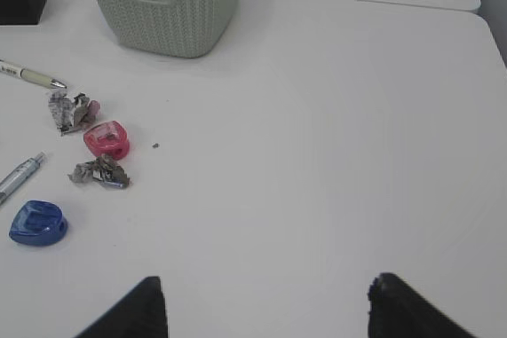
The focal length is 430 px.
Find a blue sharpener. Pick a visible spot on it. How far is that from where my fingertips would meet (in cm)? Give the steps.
Where the fingertips would meet: pixel (266, 286), depth ~ 12.1 cm
Blue sharpener: pixel (38, 222), depth ~ 36.5 cm
Forward = object depth - fingertip depth = 36.5 - 12.1 = 24.4 cm
Right of the fingertips ~ -19.2 cm
Down from the fingertips ~ -0.3 cm
Straight-line distance = sqrt(forward**2 + right**2 + down**2) = sqrt(24.4**2 + (-19.2)**2 + (-0.3)**2) = 31.0 cm
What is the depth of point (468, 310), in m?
0.362
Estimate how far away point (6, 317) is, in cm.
33.2
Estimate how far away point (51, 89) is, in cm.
48.8
